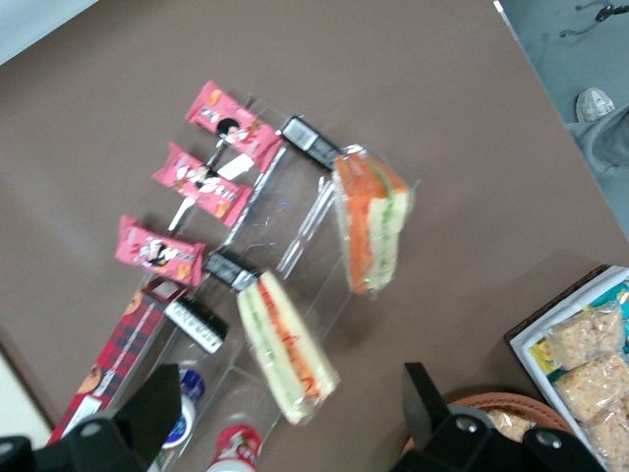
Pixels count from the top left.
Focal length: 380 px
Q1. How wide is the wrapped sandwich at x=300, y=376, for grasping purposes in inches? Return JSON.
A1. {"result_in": 2}

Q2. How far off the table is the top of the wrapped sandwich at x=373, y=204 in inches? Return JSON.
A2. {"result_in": 10}

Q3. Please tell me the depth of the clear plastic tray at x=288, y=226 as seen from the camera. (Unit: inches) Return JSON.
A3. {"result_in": 22}

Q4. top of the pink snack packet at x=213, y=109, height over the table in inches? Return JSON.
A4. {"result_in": 3}

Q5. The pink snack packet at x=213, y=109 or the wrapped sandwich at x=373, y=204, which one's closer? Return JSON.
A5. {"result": "wrapped sandwich"}

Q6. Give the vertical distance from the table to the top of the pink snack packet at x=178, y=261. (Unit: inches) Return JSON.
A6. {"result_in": 3}

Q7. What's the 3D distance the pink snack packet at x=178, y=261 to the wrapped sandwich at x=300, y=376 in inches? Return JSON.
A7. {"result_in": 10}

